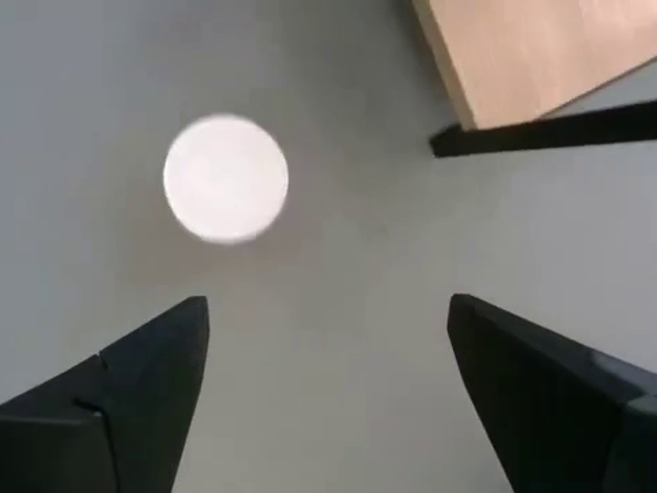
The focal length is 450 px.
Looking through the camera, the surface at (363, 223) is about 0.24m away.
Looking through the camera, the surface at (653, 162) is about 0.28m away.
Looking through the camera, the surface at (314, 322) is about 0.24m away.
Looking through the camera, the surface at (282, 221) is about 0.23m away.
